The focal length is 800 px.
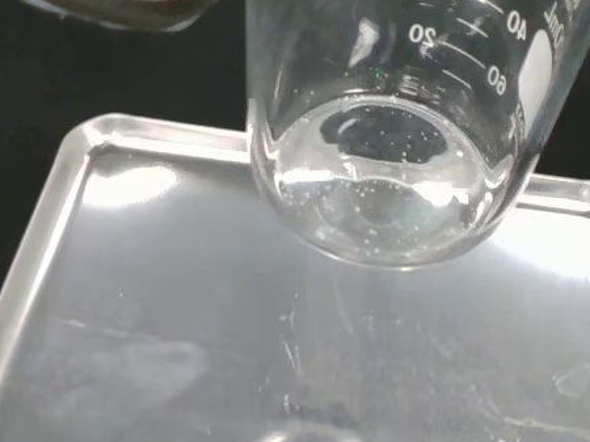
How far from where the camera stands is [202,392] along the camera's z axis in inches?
8.56

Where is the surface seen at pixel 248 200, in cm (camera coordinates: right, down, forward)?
(-1.5, -0.7, 25.5)

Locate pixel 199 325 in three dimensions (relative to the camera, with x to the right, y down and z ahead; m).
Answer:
(-0.027, 0.030, 0.229)

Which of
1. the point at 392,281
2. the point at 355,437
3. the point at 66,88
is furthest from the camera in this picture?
the point at 66,88

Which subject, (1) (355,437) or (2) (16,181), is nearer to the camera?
(1) (355,437)

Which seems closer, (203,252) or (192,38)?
(203,252)

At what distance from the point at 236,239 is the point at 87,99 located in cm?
7.5

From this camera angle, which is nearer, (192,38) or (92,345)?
(92,345)

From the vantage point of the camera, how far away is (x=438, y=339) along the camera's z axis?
0.756ft

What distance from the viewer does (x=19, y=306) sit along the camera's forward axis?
0.747ft

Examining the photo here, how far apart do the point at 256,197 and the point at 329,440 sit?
0.269 ft

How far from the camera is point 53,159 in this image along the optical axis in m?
0.259

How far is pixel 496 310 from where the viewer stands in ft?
0.779

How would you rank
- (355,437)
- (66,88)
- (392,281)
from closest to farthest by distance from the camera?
(355,437)
(392,281)
(66,88)

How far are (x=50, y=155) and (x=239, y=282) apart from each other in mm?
75

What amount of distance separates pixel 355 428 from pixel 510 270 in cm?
7.2

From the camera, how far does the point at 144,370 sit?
0.220 meters

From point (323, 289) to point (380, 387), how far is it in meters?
0.035

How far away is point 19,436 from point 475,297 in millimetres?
132

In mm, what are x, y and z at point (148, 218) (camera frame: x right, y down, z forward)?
(-45, -1, 249)

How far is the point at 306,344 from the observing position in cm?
22.7

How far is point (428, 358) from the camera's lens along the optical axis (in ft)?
0.744

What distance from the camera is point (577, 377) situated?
0.226 m
